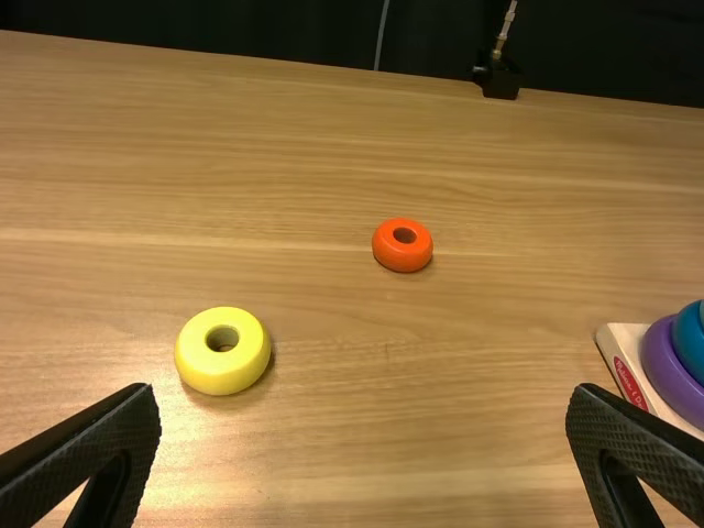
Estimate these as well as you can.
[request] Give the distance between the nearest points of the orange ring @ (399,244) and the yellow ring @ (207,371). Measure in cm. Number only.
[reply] 10.1
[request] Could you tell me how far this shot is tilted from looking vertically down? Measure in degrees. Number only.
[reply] 46
